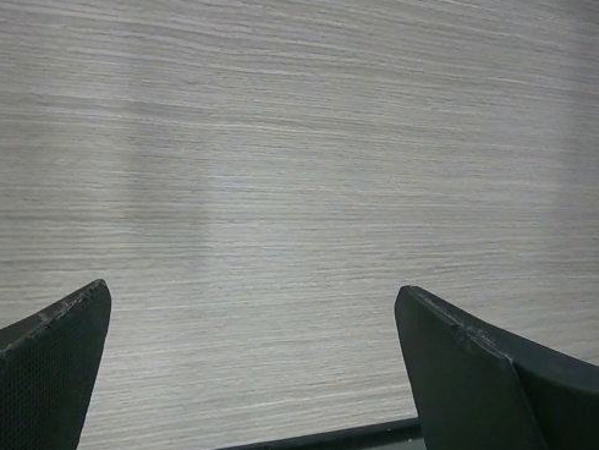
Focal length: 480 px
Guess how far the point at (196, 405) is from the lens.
Approx. 31.8cm.
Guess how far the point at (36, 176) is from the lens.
Approx. 26.3cm.
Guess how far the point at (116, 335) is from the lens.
Approx. 29.1cm.
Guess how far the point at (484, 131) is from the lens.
Approx. 39.8cm.
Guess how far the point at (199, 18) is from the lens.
Approx. 29.4cm.
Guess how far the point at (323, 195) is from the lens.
Approx. 34.2cm.
